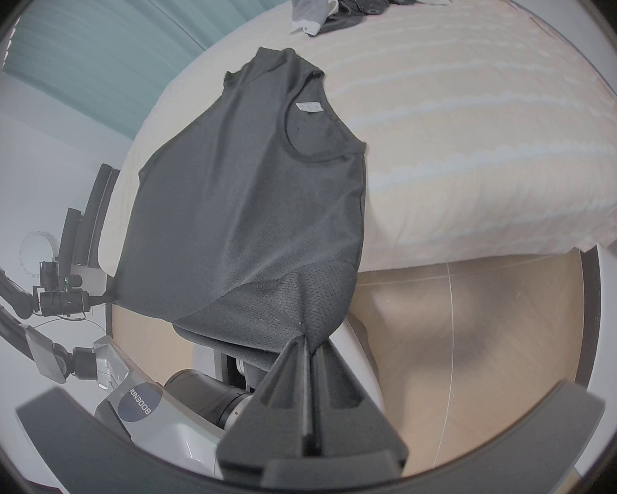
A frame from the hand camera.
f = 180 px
Operator: Depth-wise, which is further back, the spot at (333, 180) or the spot at (272, 82)?
Robot: spot at (272, 82)
Operator: Range to the spot at (259, 225)? [mm] Number only.
Robot: 203
Operator: Can you estimate how far the spot at (259, 225) is from the spot at (428, 116)? [mm] Number only.
Robot: 221
Operator: I want to know how far the spot at (428, 116) is from the camera. [mm] Number only.
Robot: 145
Operator: What's the range from the camera to the spot at (366, 122)? [mm] Number only.
Robot: 171
